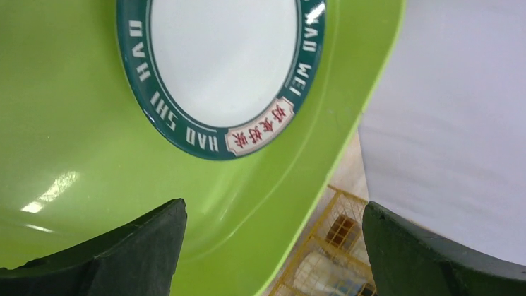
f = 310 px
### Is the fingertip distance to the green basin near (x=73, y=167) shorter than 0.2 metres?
Yes.

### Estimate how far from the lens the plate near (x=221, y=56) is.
The z-distance from the camera to the plate near (x=221, y=56) is 0.245 metres.

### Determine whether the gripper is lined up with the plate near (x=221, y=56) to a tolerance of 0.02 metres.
No.

